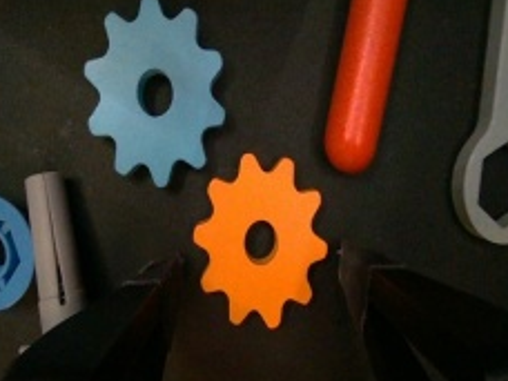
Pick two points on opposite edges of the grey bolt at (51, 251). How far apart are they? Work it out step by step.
Physical size: about 1.4 cm
Edge pixels: (34, 253), (74, 249)
Size in pixels = sqrt((74 - 34)^2 + (253 - 249)^2) = 40 px
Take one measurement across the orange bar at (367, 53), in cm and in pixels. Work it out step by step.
Physical size: about 2.0 cm
Edge pixels: (340, 48), (395, 59)
Size in pixels = sqrt((395 - 340)^2 + (59 - 48)^2) = 56 px
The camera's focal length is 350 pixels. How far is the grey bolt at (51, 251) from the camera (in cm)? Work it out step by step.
Distance from the camera = focal length * physical size / size in pixels = 350 * 1.4 / 40 = 12.2 cm
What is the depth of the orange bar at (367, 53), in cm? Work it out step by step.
Distance from the camera = focal length * physical size / size in pixels = 350 * 2.0 / 56 = 12.5 cm
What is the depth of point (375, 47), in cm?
12.4
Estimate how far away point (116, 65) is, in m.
0.13
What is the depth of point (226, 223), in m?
0.14
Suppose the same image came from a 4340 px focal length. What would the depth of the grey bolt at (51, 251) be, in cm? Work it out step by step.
Distance from the camera = focal length * physical size / size in pixels = 4340 * 1.4 / 40 = 151.9 cm
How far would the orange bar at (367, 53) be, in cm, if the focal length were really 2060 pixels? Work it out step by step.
Distance from the camera = focal length * physical size / size in pixels = 2060 * 2.0 / 56 = 73.6 cm
